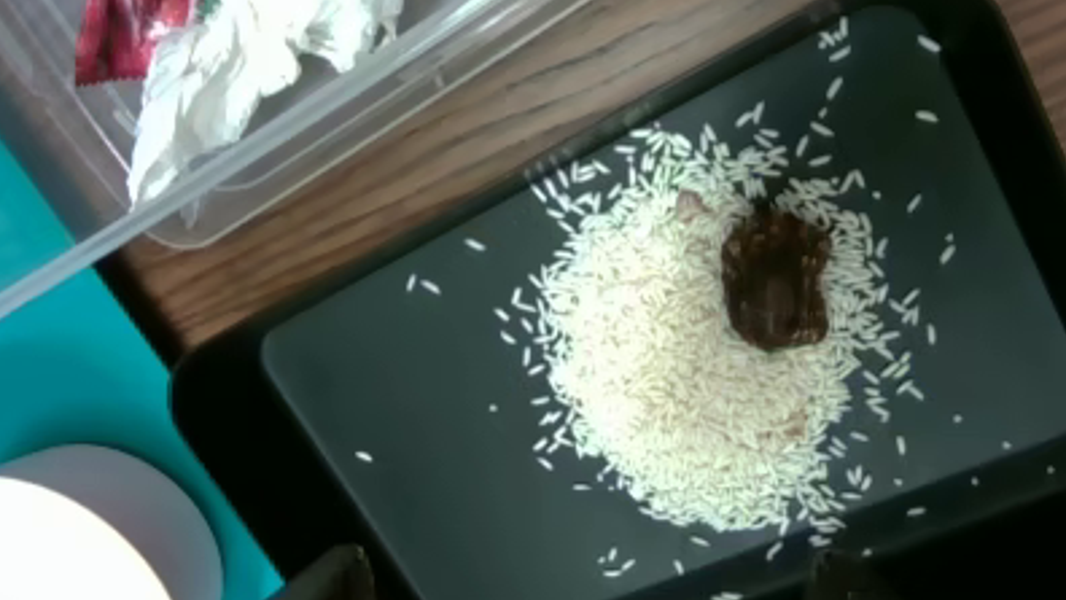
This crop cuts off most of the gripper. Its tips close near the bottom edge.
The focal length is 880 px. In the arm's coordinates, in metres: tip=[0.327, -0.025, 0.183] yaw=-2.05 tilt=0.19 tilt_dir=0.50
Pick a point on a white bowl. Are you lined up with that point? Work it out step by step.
White bowl: at (49, 571)
Spot straight below the gripper: (681, 199)
Error right in the image ≈ -0.218 m
Error up in the image ≈ -0.137 m
Image right, in the arm's axes = (cos(yaw), sin(yaw)) = (cos(-2.05), sin(-2.05)) = (-0.461, -0.887)
Image up, in the arm's axes = (-sin(yaw), cos(yaw)) = (0.887, -0.461)
Move = error right · image right + error up · image up = -0.218 · (-0.461, -0.887) + (-0.137) · (0.887, -0.461) = (-0.021, 0.257) m
Goal = tip + move = (0.327, -0.025) + (-0.021, 0.257) = (0.306, 0.232) m
Distance to move = √((-0.021)² + 0.257²) = 0.258 m
Lined up (within 0.02 m)? 0.258 ≥ 0.02, so no
